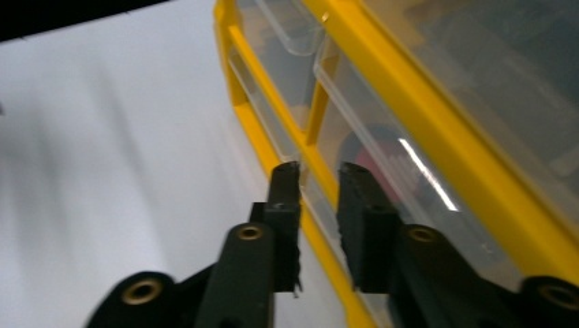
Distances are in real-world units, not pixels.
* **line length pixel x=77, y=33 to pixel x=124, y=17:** 6.3 cm
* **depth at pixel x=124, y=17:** 40.1 cm
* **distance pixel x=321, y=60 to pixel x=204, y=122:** 23.4 cm
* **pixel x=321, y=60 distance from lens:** 12.5 cm
